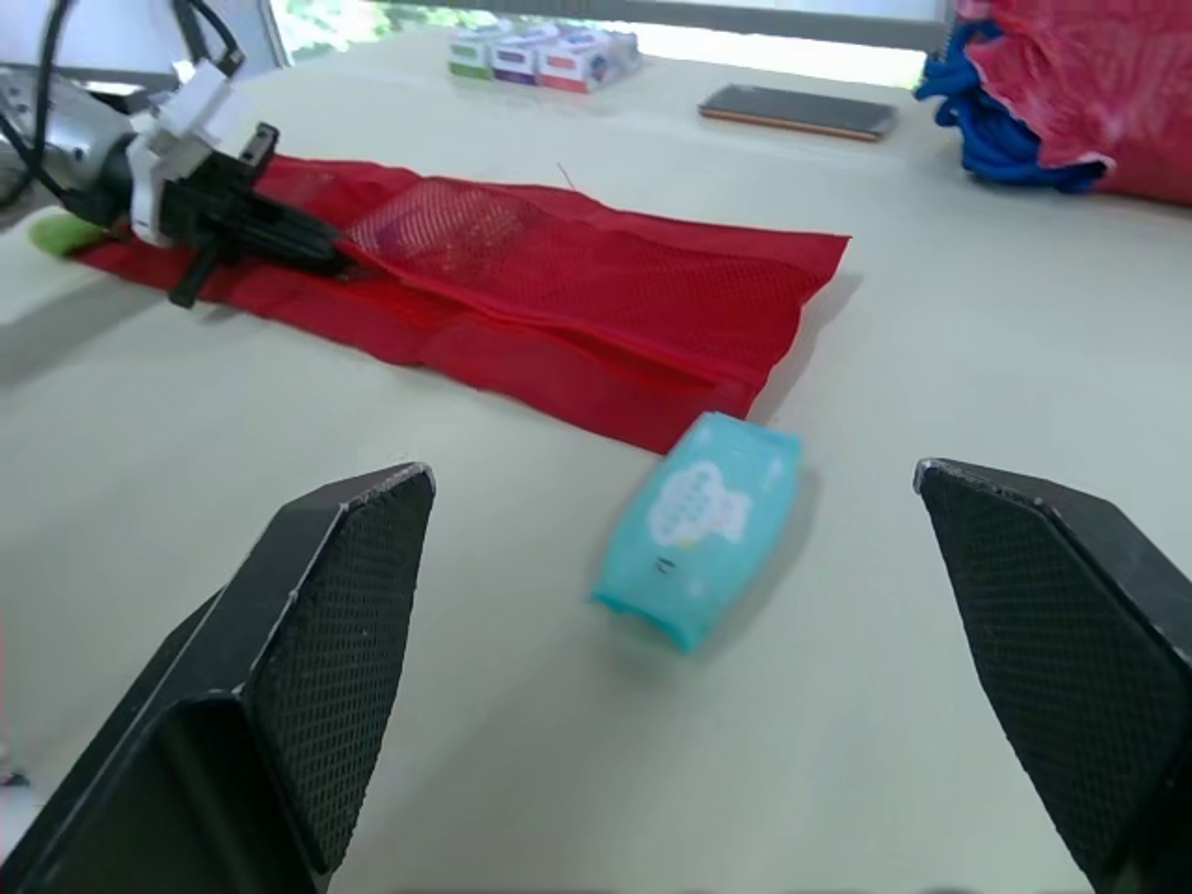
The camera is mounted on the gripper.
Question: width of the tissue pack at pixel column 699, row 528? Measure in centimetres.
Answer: 5.2 cm

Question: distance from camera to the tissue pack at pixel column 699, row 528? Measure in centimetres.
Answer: 25.0 cm

